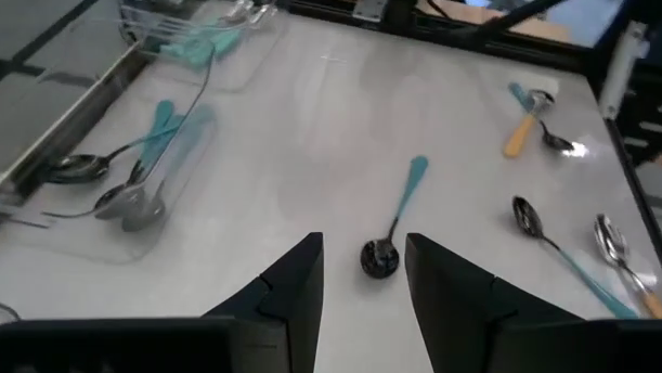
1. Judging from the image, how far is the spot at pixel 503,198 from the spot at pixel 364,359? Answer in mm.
271 mm
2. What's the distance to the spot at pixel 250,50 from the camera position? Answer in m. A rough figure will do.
0.59 m
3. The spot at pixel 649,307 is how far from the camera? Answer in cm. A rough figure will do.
38 cm
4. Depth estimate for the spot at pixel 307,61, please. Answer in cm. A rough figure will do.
58 cm
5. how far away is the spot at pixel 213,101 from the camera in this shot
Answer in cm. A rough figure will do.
51 cm
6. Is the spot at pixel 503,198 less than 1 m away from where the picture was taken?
Yes
